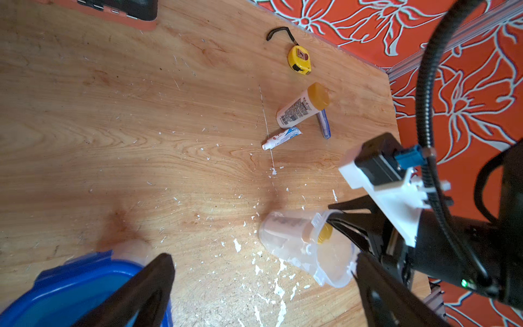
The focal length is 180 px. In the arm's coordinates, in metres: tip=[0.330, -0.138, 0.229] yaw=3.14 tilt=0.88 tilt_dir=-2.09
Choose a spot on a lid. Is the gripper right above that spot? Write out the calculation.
Lid: at (71, 287)
Spot straight below the gripper: (192, 229)
Gap right in the image ≈ -0.089 m
Gap up in the image ≈ -0.015 m
Image right, in the arm's axes = (cos(yaw), sin(yaw)) = (cos(3.14), sin(3.14)) = (-1.000, 0.002)
Image up, in the arm's axes = (-sin(yaw), cos(yaw)) = (-0.002, -1.000)
Move = gap right × image right + gap up × image up = -0.089 × (-1.000, 0.002) + (-0.015) × (-0.002, -1.000) = (0.089, 0.015) m
Goal = tip + move = (0.330, -0.138) + (0.089, 0.015) = (0.419, -0.123) m
Distance to move = √(0.089² + 0.015²) = 0.090 m
Lined up (within 0.02 m)? 0.090 ≥ 0.02, so no
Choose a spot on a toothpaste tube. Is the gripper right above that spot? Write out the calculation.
Toothpaste tube: at (289, 133)
Spot straight below the gripper: (192, 229)
Gap right in the image ≈ 0.171 m
Gap up in the image ≈ 0.169 m
Image right, in the arm's axes = (cos(yaw), sin(yaw)) = (cos(3.14), sin(3.14)) = (-1.000, 0.002)
Image up, in the arm's axes = (-sin(yaw), cos(yaw)) = (-0.002, -1.000)
Move = gap right × image right + gap up × image up = 0.171 × (-1.000, 0.002) + 0.169 × (-0.002, -1.000) = (-0.171, -0.169) m
Goal = tip + move = (0.330, -0.138) + (-0.171, -0.169) = (0.159, -0.307) m
Distance to move = √((-0.171)² + (-0.169)²) = 0.240 m
Lined up (within 0.02 m)? 0.240 ≥ 0.02, so no
